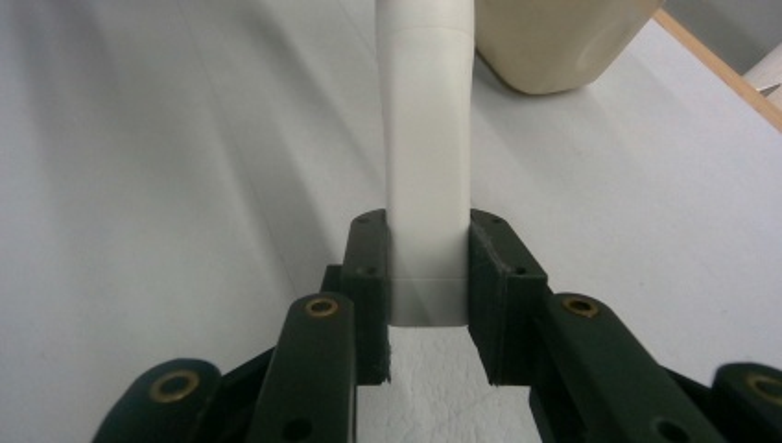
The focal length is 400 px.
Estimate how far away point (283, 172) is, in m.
0.172
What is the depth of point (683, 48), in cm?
34.8
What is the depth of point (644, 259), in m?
0.202
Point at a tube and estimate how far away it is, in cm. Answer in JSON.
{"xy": [425, 155], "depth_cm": 8.2}
